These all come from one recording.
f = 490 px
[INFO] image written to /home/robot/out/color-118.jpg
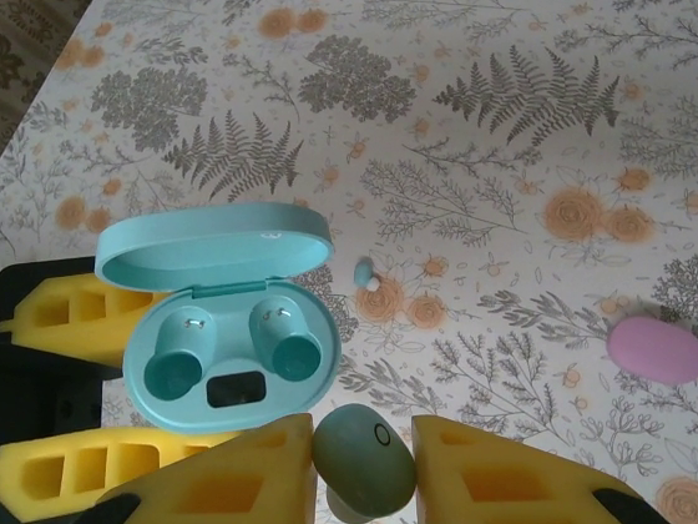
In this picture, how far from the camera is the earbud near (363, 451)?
About 83 mm from the camera.
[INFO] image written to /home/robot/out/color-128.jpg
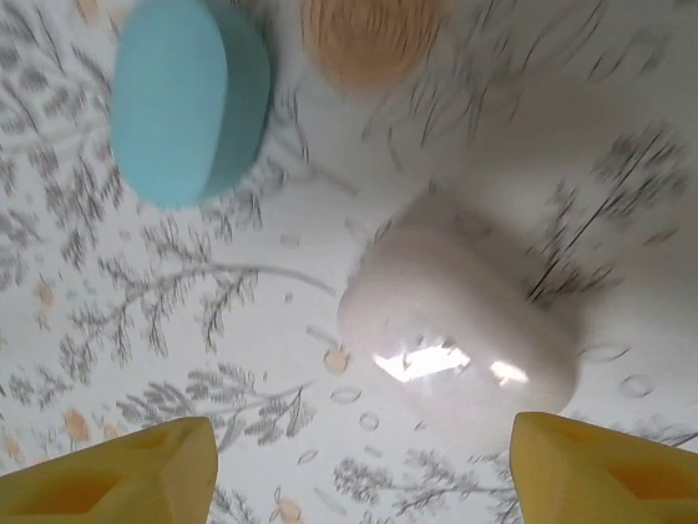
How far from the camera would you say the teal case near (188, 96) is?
125 mm from the camera.
